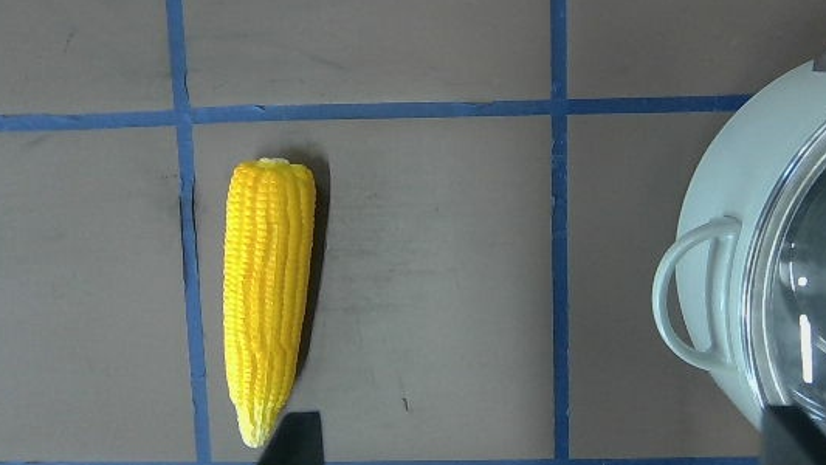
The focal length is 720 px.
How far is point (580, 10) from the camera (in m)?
0.447
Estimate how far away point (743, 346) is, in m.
0.328
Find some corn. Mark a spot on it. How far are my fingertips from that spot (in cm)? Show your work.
Where the fingertips would meet: pixel (535, 425), depth ≈ 16.0 cm
Corn: pixel (270, 192), depth ≈ 42.0 cm
Ahead = object depth - fingertip depth = 42.0 - 16.0 = 26.0 cm
Right of the fingertips ≈ -13.6 cm
Down from the fingertips ≈ -4.2 cm
Total distance = √(ahead² + right² + down²) = √(26.0² + (-13.6)² + (-4.2)²) = 29.6 cm
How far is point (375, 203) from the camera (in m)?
0.464
